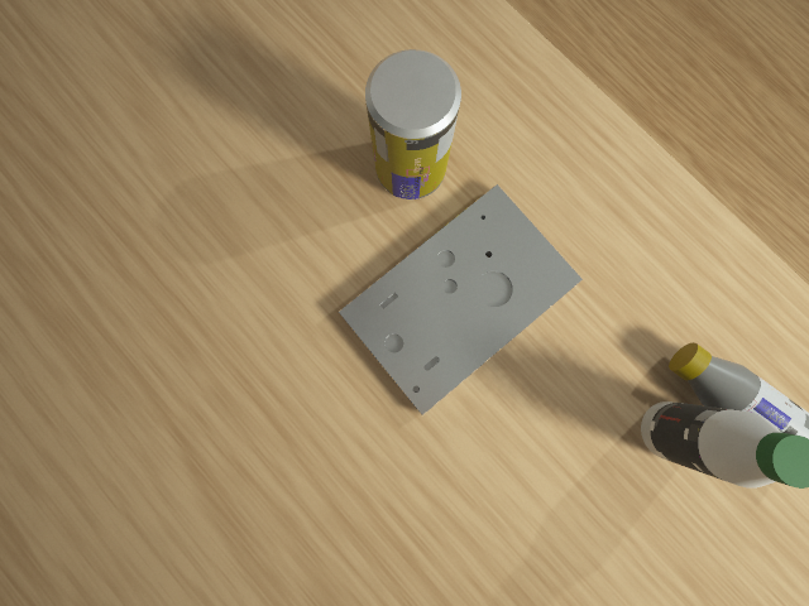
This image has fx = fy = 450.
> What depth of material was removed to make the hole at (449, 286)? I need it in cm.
0.5
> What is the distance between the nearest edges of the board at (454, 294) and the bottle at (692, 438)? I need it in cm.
12.3
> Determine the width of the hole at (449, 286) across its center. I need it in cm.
1.3
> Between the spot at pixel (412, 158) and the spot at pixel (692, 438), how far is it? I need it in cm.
28.6
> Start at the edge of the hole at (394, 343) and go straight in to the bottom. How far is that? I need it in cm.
0.4
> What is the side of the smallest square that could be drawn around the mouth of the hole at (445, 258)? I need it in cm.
1.6
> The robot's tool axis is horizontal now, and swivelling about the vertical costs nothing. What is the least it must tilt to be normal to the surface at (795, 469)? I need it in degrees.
90
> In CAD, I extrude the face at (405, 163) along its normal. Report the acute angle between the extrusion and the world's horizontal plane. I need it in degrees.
0
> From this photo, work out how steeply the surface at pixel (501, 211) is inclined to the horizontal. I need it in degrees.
0
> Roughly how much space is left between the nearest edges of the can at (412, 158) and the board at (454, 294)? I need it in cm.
3.4
